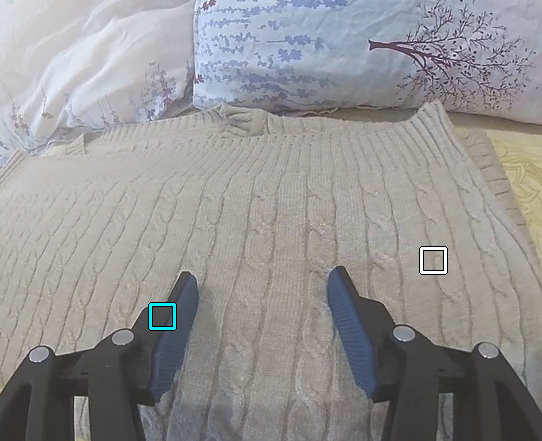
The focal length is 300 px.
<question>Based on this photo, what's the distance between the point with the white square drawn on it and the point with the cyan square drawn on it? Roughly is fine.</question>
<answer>10cm</answer>
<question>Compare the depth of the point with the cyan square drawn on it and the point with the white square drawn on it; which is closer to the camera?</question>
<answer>The point with the cyan square drawn on it</answer>
